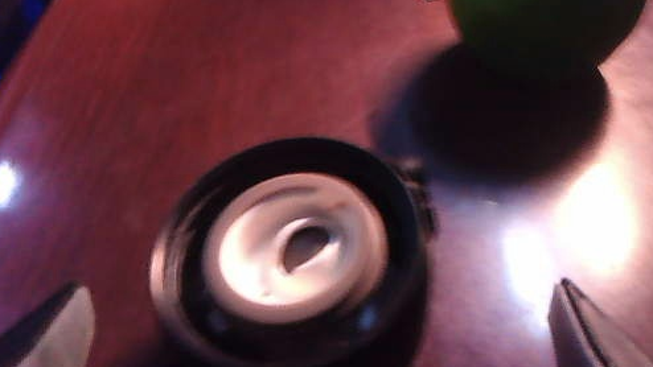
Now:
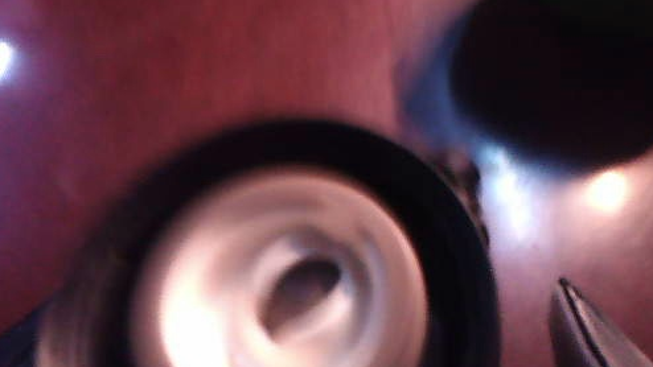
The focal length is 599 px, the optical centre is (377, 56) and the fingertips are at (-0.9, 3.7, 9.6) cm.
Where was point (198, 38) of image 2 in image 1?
[219, 111]
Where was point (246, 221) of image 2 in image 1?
[268, 205]
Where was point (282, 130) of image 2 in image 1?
[287, 147]
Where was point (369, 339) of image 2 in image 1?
[346, 269]
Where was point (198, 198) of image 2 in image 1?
[238, 195]
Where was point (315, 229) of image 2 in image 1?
[312, 207]
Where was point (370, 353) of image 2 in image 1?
[347, 274]
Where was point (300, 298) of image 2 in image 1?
[303, 250]
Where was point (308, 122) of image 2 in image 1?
[305, 138]
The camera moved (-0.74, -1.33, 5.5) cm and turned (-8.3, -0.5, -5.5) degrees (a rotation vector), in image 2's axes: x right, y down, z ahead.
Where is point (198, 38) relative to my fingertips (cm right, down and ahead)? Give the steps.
Match in image 1: (219, 111)
Lens distortion: small
With the camera's turn undone = (219, 111) rotated by (8.3, 0.5, 5.5) degrees = (224, 9)
Shift in y = 9 − 38 = -29 px
Pixels from centre = 9 − 56 = -47 px
Depth = (focal length × move down − pixels from centre × move ahead) / shift = (599 × (-1.33) − (-47) × 5.5) / (-29) = (-796.67 − (-258.5)) / (-29) = -538.17 / (-29) = 18.6 cm
Right of the camera = (x − centre x) × depth / focal length = (198 − 377) × 18.6 / 599 = -5.6 cm
Down from the camera = (y − centre y) × depth / focal length = (38 − 56) × 18.6 / 599 = -0.6 cm
Offset = (right, down, depth) − fingertips = (-5.6, -0.6, 18.6) − (-0.9, 3.7, 9.6) = (-4.7, -4.3, 9.0) cm
Would the fingertips close on that exact spot? no
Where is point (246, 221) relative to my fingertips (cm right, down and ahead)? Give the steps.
Match in image 1: (268, 205)
Lens distortion: small
With the camera's turn undone = (268, 205) rotated by (8.3, 0.5, 5.5) degrees = (267, 105)
Shift in y = 105 − 221 = -116 px
Pixels from centre = 105 − 56 = 49 px
Depth = (focal length × move down − pixels from centre × move ahead) / shift = (599 × (-1.33) − 49 × 5.5) / (-116) = (-796.67 − 269.5) / (-116) = -1066.17 / (-116) = 9.2 cm
Right of the camera = (x − centre x) × depth / focal length = (246 − 377) × 9.2 / 599 = -2.0 cm
Down from the camera = (y − centre y) × depth / focal length = (221 − 56) × 9.2 / 599 = 2.5 cm
Offset = (right, down, depth) − fingertips = (-2.0, 2.5, 9.2) − (-0.9, 3.7, 9.6) = (-1.1, -1.2, -0.4) cm
Would the fingertips close on that exact spot? maybe
